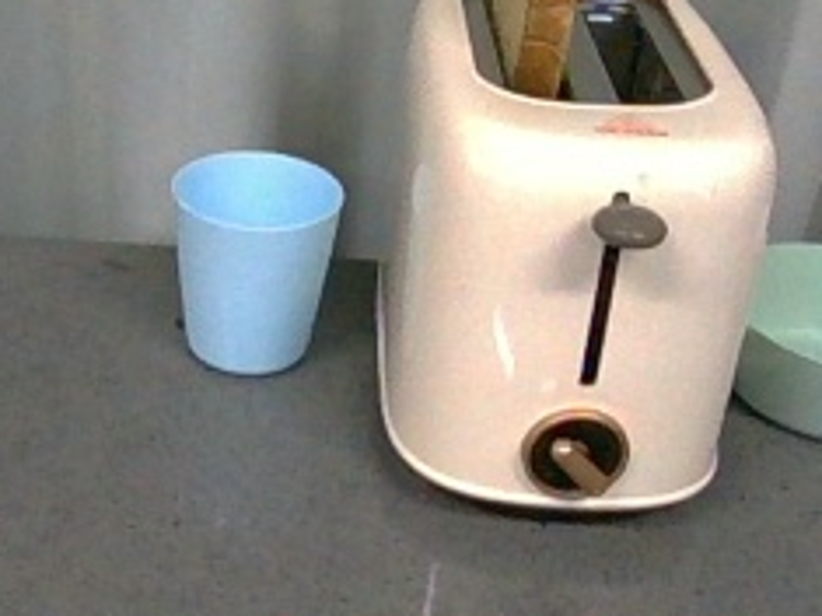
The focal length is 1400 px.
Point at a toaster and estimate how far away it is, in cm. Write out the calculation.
Pixel: (568, 278)
Edge pixels: (398, 219), (758, 265)
Span in the image = √((758 - 398)² + (265 - 219)²) = 363 px
Physical span ≈ 13.3 cm
Depth = focal length · physical span / span in the image = 1400 · 13.3 / 363 = 51.3 cm
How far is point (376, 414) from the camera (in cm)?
63.0
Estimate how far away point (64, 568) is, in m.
0.53
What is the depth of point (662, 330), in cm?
50.7
